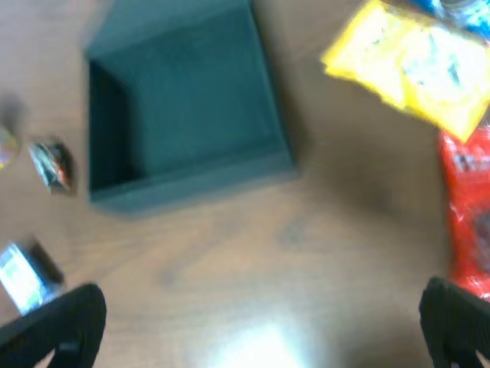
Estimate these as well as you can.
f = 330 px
### The blue packet sideways from the fingers: how far?
A) left: 22.7 cm B) right: 22.7 cm
B)

### camera image wise should i go up or down to be aiming at the blue packet
A) down B) up
B)

### What is the depth value of the blue packet?
A) 64.5 cm B) 17.5 cm C) 33.6 cm D) 124.0 cm
C)

